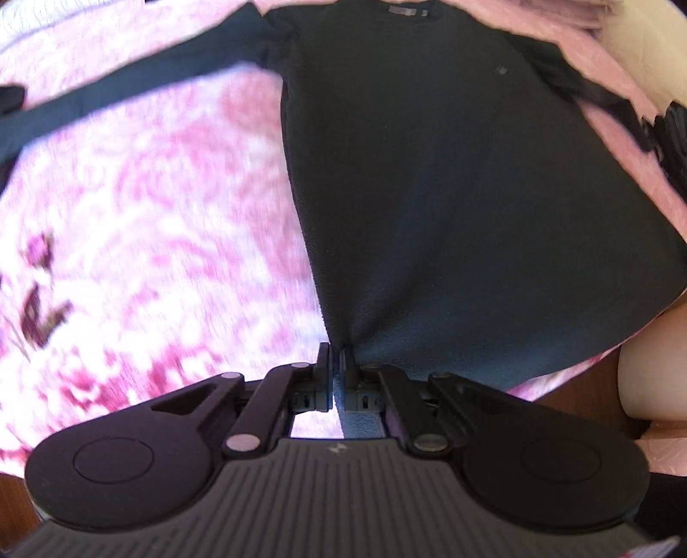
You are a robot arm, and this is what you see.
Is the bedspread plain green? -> No, it's pink and floral.
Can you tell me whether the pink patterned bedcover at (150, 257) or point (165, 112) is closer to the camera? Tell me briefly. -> The pink patterned bedcover at (150, 257).
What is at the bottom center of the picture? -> A black two-fingered gripper.
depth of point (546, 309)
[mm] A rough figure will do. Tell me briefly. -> Roughly 194 mm.
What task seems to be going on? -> Folding or spreading out a garment.
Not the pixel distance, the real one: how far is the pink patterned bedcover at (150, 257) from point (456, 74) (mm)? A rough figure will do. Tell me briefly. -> Straight line: 297 mm.
